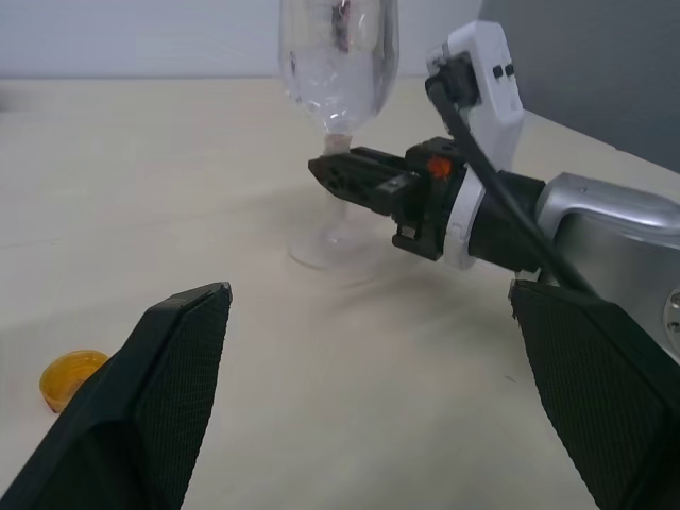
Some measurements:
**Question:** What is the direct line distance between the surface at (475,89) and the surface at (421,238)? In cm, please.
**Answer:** Approximately 8.4 cm.

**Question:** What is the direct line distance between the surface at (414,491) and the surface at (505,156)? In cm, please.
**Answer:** Approximately 17.0 cm.

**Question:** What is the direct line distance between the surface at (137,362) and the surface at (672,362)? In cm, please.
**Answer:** Approximately 8.3 cm.

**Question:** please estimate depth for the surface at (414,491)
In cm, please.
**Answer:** Approximately 19.7 cm.

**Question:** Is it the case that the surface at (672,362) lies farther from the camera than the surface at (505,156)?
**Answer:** No.

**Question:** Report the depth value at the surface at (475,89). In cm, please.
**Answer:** Approximately 19.5 cm.

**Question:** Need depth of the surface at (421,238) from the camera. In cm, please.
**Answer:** Approximately 24.1 cm.

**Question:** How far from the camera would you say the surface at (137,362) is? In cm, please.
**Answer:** Approximately 6.5 cm.

